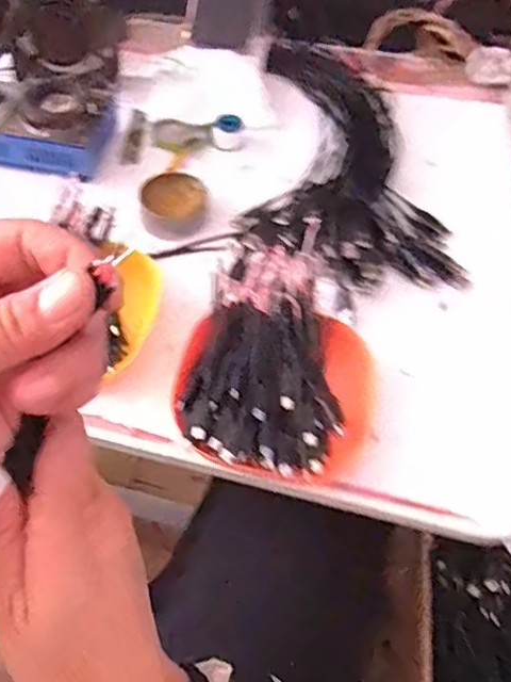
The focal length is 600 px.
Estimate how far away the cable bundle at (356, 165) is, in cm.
60.0
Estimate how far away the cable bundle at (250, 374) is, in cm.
44.1
